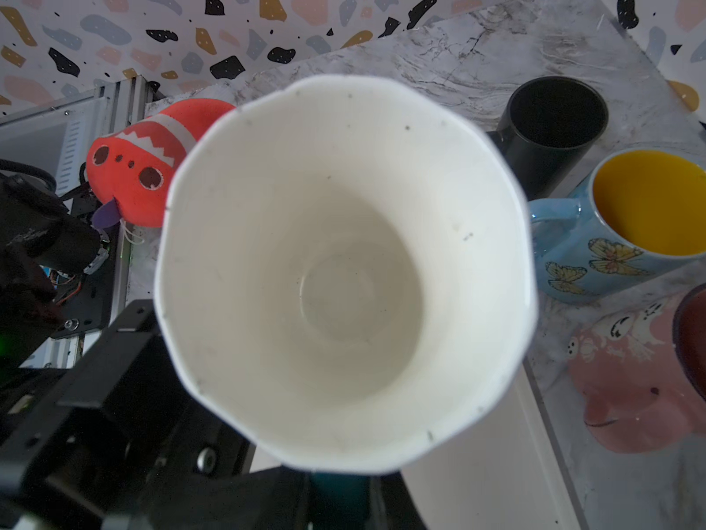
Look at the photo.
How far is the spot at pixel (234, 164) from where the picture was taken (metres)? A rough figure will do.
Approx. 0.07 metres.
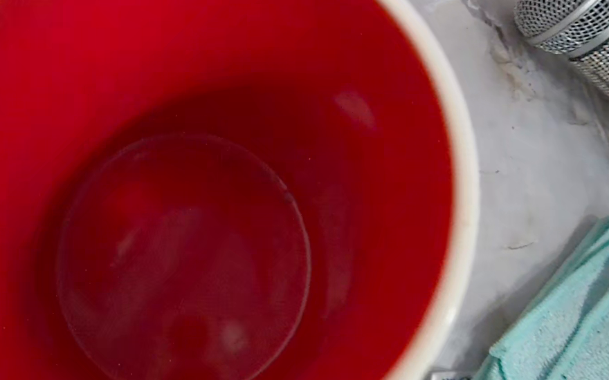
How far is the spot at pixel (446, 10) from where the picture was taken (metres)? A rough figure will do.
Approx. 0.32 metres.
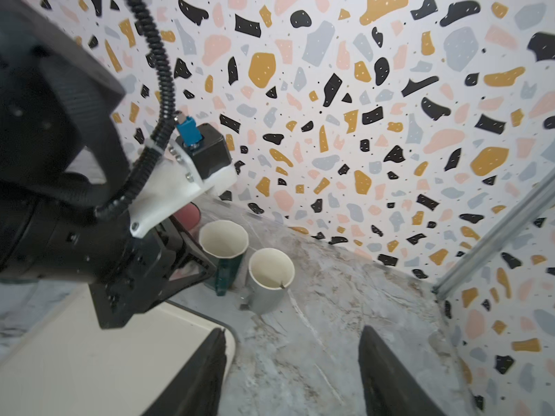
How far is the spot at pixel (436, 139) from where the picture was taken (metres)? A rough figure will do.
Approx. 0.46 metres.
